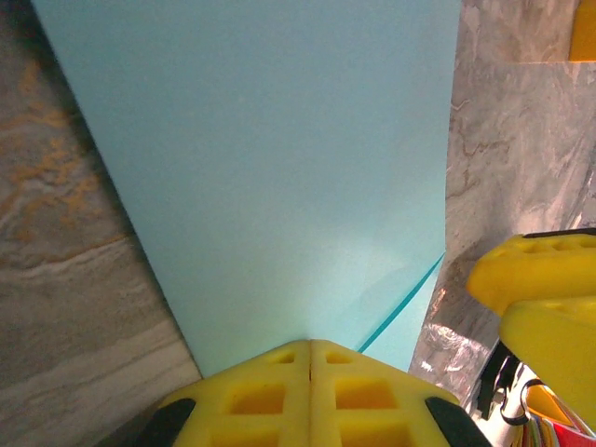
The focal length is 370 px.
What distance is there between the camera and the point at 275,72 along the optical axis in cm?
6.4

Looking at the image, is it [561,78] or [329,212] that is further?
[561,78]

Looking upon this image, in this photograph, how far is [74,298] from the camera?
0.163ft

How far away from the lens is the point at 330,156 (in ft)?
0.265

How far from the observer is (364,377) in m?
0.070

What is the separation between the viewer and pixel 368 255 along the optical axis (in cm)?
10.5

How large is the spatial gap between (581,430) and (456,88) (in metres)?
0.782

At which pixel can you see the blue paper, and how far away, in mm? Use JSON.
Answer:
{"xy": [271, 168], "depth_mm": 69}

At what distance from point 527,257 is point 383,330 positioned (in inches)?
2.87

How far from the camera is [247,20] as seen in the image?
5.7 cm

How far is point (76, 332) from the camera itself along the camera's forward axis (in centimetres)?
5.1

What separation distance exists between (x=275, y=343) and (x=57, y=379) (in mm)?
44

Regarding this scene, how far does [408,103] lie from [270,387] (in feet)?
0.259

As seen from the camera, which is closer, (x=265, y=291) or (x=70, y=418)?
(x=70, y=418)

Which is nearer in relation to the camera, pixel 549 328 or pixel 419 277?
pixel 549 328

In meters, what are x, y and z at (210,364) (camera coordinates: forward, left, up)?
(0.071, 0.018, -0.028)

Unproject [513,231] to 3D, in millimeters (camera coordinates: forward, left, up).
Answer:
(242, -141, -5)

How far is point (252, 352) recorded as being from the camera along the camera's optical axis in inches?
3.12
